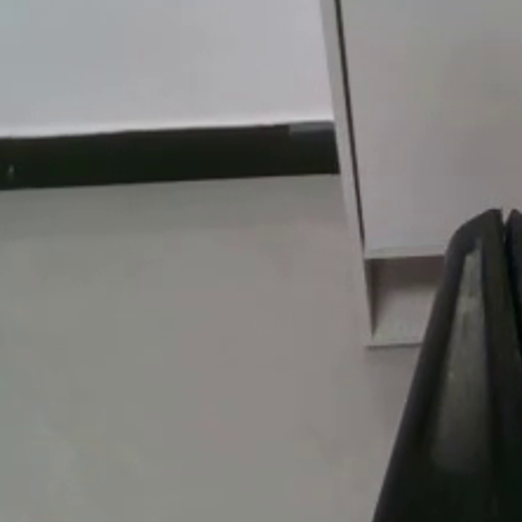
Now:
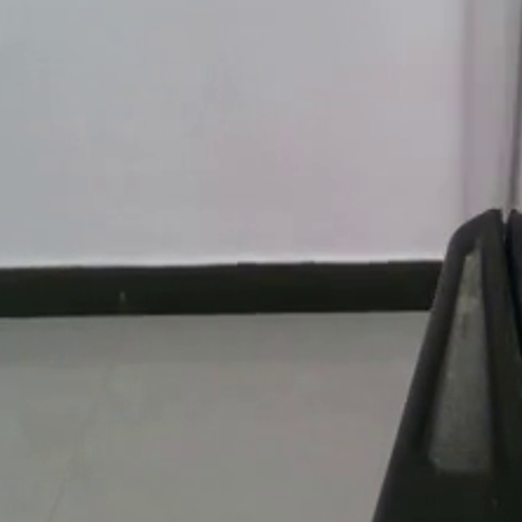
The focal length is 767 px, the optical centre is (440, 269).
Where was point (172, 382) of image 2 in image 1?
[61, 252]
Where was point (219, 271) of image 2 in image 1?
[101, 140]
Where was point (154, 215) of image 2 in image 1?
[23, 83]
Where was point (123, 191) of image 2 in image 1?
out of view
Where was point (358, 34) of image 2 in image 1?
out of view
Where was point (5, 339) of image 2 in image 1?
out of view
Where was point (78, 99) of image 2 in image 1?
out of view
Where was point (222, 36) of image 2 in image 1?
out of view
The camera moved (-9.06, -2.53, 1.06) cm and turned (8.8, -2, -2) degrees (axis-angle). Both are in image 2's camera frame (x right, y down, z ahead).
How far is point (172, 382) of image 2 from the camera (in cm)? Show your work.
Same point in image 1: (61, 252)
Lens distortion: small
Without the rotation = (61, 252) rotated by (-8.8, 2, 2) degrees = (90, 357)
Shift in x = 90 - 172 = -82 px
Pixels from centre = 90 - 440 = -350 px
Depth = (focal length * move right - pixels from centre * move ahead) / shift = (767 * (-9.06) - (-350) * 1.06) / (-82) = (-6949.02 - (-371)) / (-82) = -6578.02 / (-82) = 80.2 cm
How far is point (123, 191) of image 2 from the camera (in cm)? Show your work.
Same point in image 1: out of view, so can't triangulate
Estimated depth: about 76.2 cm
